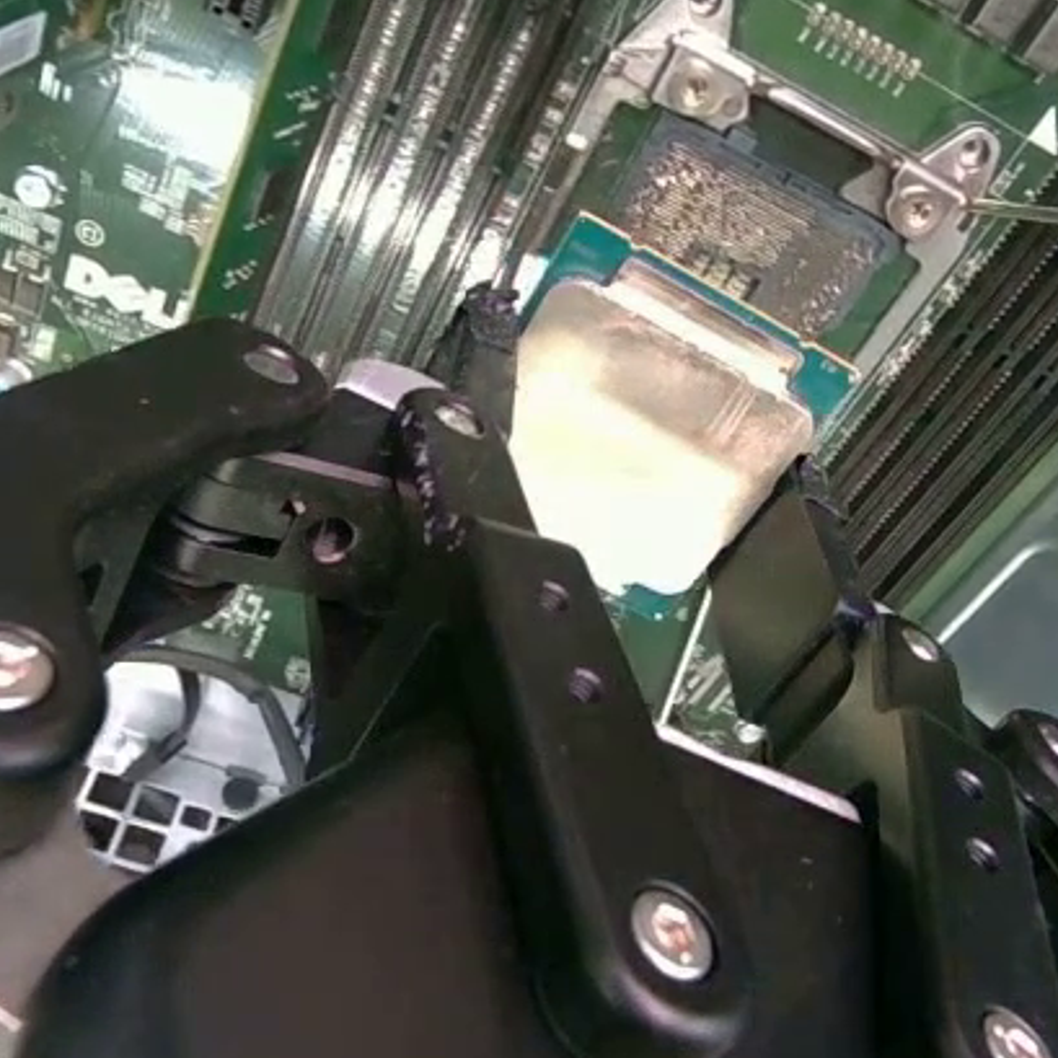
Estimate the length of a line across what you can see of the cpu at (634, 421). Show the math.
Real size: about 4.2 cm
Edges: (515, 350), (763, 499)
Size in pixels = sqrt((763 - 515)^2 + (499 - 350)^2) = 289 px
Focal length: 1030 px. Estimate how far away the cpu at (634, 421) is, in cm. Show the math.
Depth = focal length * real size / size in pixels = 1030 * 4.2 / 289 = 15.0 cm
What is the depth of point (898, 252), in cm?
19.1
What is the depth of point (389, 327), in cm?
20.1
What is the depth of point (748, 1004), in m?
0.061
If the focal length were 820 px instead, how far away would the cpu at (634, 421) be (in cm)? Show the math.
Depth = focal length * real size / size in pixels = 820 * 4.2 / 289 = 11.9 cm
